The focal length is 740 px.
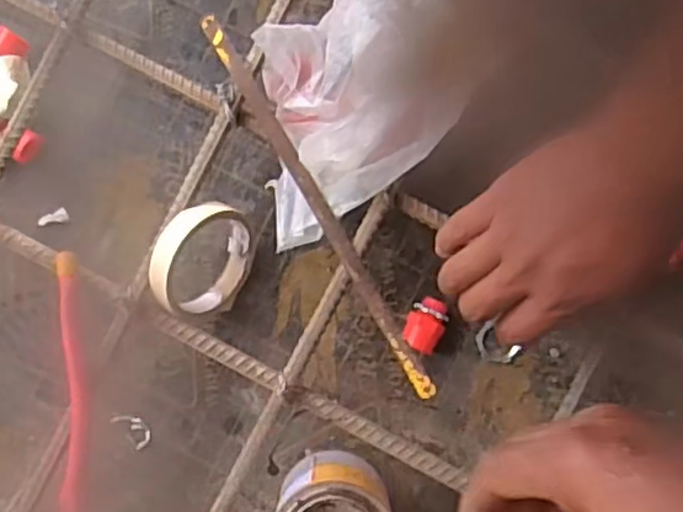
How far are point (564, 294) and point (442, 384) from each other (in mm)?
183

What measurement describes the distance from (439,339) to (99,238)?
28.1 cm

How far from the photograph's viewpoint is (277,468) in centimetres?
58.1

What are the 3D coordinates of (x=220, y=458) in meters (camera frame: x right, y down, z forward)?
(-0.096, 0.159, 0.580)

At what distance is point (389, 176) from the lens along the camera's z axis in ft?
1.641

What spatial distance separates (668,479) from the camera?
11.00 inches

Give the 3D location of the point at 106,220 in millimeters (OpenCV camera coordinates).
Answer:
(-190, -28, 589)

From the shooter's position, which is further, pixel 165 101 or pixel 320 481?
pixel 165 101

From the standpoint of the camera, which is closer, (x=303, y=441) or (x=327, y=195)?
(x=327, y=195)

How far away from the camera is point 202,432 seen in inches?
22.90

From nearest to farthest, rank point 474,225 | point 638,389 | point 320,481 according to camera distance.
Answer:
point 474,225 < point 320,481 < point 638,389

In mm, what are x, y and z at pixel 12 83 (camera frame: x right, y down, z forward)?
(-250, -131, 551)

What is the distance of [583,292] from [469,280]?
63mm

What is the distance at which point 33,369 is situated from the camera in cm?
58.4

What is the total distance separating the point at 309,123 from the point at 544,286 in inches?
7.96

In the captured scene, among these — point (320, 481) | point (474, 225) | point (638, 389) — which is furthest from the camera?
point (638, 389)

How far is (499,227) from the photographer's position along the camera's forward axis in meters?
0.438

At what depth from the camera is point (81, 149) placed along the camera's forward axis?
1.926 feet

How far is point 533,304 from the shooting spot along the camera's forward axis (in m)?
0.434

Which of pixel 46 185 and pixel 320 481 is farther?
pixel 46 185

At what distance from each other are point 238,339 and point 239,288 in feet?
0.139

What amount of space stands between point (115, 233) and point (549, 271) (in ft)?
1.112

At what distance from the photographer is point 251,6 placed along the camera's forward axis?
0.597 metres
